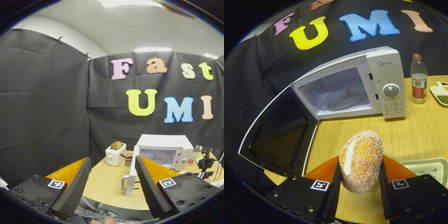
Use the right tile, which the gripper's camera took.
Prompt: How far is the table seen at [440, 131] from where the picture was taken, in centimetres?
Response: 16.6 centimetres

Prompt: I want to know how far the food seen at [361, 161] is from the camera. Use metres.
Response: 0.100 metres

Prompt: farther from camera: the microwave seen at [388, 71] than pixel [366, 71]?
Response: no

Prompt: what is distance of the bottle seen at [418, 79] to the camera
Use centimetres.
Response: 22.2 centimetres

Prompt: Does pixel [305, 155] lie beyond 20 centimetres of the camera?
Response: yes

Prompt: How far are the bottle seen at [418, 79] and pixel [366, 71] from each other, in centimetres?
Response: 17.7 centimetres

